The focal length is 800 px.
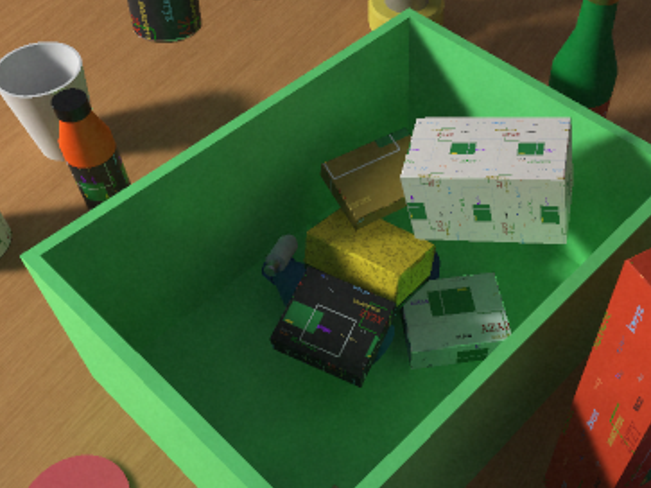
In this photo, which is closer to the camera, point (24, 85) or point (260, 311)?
point (260, 311)

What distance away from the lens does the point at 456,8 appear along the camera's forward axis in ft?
3.336

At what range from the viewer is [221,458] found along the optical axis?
471 millimetres

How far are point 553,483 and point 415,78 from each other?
1.308 feet

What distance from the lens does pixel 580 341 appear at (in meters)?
0.631

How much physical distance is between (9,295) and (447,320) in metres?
0.409

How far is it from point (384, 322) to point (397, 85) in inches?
10.27

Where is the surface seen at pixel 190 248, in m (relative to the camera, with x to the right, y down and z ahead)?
(-0.113, 0.004, 0.692)

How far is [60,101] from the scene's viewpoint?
716mm

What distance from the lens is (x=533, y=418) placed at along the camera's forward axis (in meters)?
0.652

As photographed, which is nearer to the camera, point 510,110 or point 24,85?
point 510,110

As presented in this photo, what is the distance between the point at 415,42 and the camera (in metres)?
0.743

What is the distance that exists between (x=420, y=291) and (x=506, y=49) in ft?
1.320

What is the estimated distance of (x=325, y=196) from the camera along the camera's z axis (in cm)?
79.5

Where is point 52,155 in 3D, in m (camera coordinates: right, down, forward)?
(-0.286, -0.093, 0.877)

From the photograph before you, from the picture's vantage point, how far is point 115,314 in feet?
2.202
